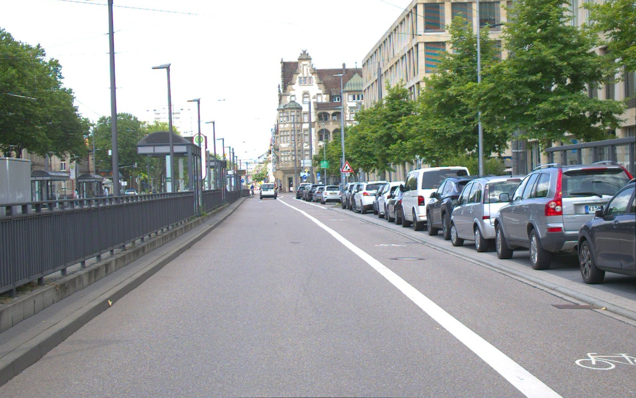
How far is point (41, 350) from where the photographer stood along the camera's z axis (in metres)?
9.55

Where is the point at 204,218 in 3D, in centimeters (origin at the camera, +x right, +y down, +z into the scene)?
(-374, 79, 3827)

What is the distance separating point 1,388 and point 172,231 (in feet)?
61.9

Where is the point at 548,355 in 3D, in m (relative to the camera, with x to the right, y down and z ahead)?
(1.99, 1.36, 9.74)

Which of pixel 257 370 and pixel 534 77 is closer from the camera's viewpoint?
pixel 257 370

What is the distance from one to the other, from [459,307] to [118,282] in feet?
16.1

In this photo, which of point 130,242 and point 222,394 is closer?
point 222,394

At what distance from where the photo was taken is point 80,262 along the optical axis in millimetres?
14710

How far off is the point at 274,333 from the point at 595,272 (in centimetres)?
701

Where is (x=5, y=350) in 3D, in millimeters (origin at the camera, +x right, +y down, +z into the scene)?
(-2463, 1221, 9012)

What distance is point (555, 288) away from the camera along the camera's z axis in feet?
54.9

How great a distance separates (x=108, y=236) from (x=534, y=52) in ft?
79.3

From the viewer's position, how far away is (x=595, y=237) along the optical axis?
650 inches

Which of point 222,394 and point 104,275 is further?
point 104,275

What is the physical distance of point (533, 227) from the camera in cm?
1983

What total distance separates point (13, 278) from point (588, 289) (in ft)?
27.3

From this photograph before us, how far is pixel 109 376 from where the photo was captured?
8.53m

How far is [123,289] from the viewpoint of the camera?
48.2 feet

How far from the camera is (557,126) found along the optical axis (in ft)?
122

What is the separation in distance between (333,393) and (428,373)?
122cm

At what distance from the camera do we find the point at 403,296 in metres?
15.2

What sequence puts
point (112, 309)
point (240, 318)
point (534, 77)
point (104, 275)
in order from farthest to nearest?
point (534, 77), point (104, 275), point (112, 309), point (240, 318)

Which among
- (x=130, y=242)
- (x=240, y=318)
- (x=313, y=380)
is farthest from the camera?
(x=130, y=242)
